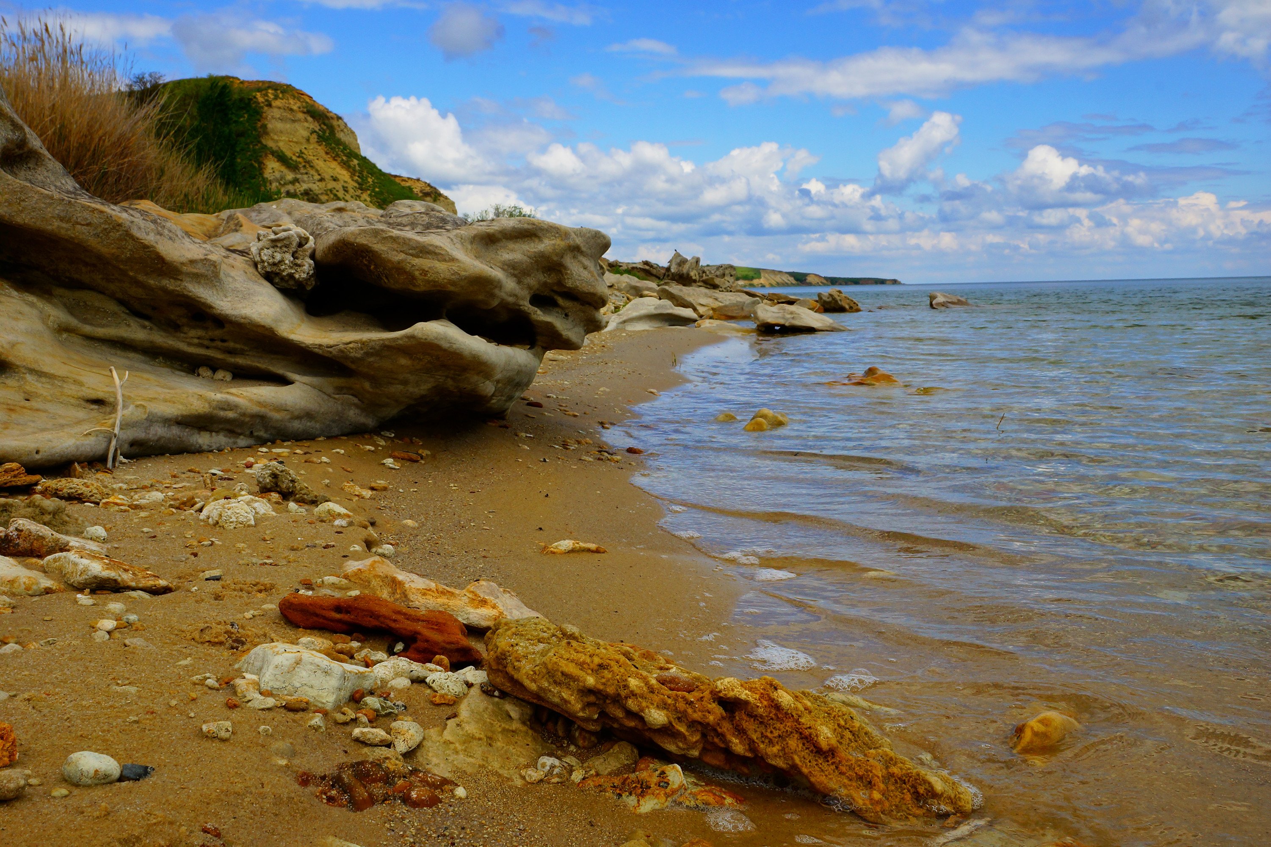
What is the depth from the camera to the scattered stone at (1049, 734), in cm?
327.3
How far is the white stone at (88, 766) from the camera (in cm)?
202.9
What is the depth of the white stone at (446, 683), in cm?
296.3
